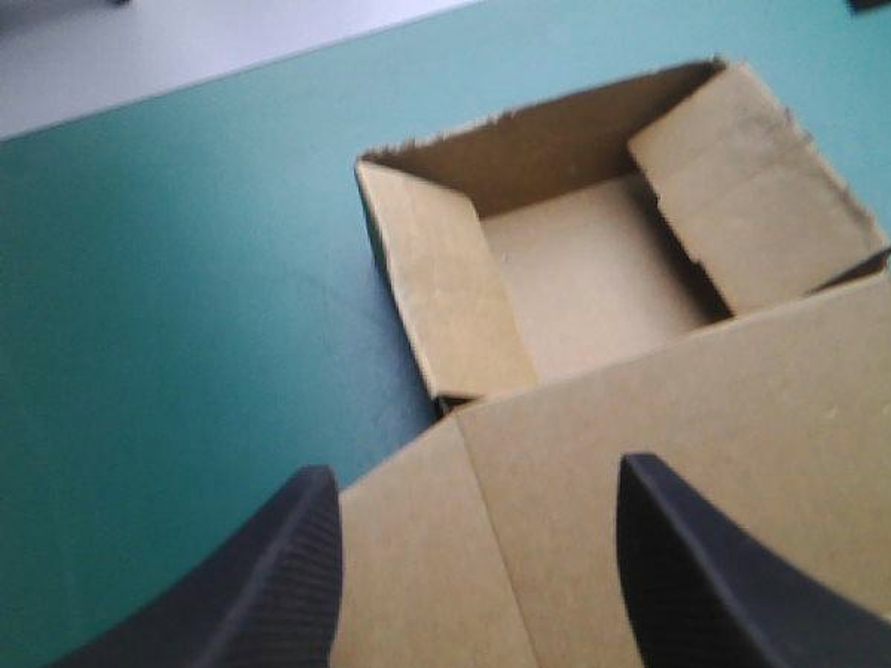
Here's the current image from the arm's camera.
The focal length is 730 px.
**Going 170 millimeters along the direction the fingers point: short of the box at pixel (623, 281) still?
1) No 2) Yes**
2) Yes

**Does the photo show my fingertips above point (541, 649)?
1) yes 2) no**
1) yes

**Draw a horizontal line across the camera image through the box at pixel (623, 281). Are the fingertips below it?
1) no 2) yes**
2) yes

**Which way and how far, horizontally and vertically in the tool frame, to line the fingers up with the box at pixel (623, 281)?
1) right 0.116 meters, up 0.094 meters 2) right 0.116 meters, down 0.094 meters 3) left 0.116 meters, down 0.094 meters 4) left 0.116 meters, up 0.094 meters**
2) right 0.116 meters, down 0.094 meters

